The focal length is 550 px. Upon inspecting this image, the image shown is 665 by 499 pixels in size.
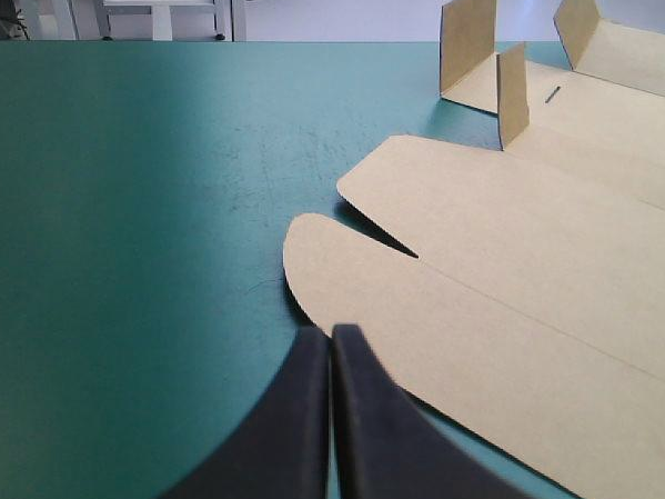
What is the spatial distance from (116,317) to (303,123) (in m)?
0.296

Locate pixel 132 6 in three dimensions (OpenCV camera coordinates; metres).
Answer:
(-0.642, -0.784, 1.735)

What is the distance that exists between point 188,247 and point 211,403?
0.137 m

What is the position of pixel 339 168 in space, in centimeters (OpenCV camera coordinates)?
(0.6, -7.5, 50.6)

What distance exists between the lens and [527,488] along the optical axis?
289 mm

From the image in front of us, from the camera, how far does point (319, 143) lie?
53.7 cm

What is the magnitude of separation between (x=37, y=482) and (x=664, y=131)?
64.7cm

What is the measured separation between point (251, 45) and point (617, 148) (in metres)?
0.459

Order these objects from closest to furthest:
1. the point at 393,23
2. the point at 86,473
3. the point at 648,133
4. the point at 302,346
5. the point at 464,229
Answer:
1. the point at 302,346
2. the point at 86,473
3. the point at 464,229
4. the point at 648,133
5. the point at 393,23

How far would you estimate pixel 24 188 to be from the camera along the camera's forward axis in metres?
0.448

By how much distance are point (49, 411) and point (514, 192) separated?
15.42 inches

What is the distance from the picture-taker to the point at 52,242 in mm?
401

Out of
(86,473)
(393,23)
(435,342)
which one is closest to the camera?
(86,473)

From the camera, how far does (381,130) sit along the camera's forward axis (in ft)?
1.851

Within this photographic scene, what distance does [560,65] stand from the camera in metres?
0.734

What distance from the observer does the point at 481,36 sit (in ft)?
2.201

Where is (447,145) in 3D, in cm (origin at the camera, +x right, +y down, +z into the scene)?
(11.6, -10.5, 54.8)

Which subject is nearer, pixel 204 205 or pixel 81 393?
pixel 81 393

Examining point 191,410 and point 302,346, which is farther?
point 191,410

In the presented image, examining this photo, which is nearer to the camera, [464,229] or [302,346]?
[302,346]

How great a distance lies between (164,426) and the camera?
0.980 feet

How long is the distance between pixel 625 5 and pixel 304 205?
120.90 inches

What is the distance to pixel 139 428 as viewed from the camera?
29.7 cm
